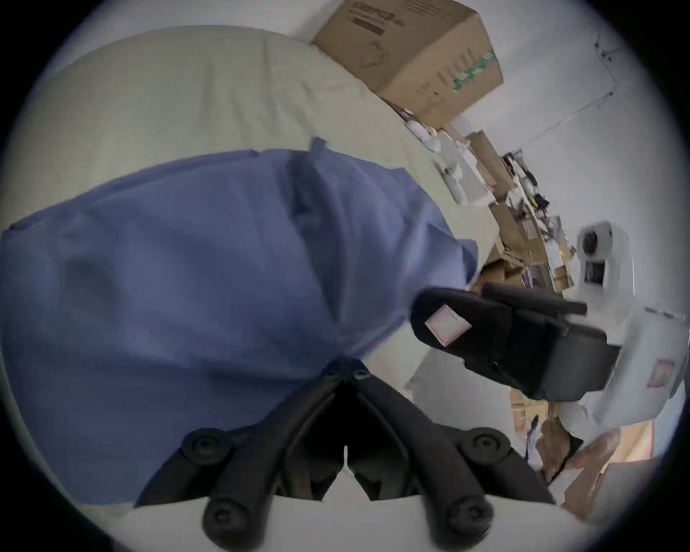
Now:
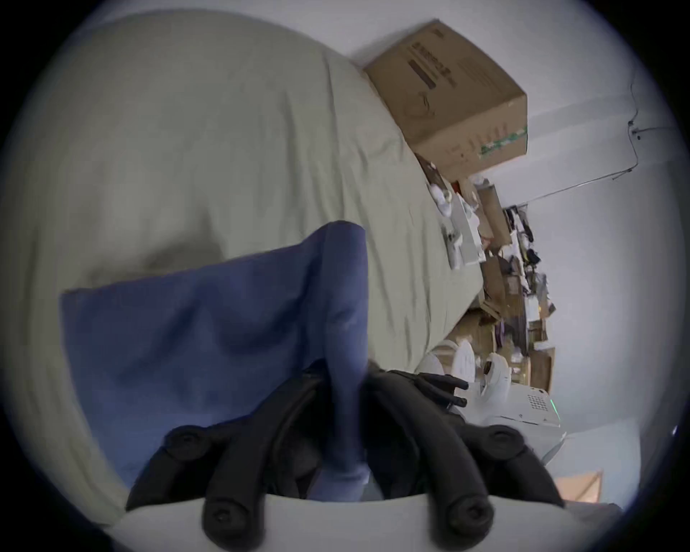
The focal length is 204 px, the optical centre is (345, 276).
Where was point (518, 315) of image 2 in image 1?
[541, 263]
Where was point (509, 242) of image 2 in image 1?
[514, 186]
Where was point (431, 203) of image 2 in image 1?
[414, 139]
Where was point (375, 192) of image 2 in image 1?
[327, 114]
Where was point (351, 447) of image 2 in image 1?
moved
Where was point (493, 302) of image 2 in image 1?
[513, 251]
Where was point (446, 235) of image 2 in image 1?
[442, 170]
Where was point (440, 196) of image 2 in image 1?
[423, 132]
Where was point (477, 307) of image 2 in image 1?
[497, 258]
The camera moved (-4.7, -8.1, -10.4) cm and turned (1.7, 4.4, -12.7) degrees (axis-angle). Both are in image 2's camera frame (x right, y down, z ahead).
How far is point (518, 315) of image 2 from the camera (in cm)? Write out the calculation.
Match in image 1: (541, 263)
Lens distortion: too large to triangulate
Depth by eye ~ 118.6 cm
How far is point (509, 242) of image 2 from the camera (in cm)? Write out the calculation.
Match in image 1: (514, 186)
Lens distortion: too large to triangulate
Depth by eye ~ 131.6 cm
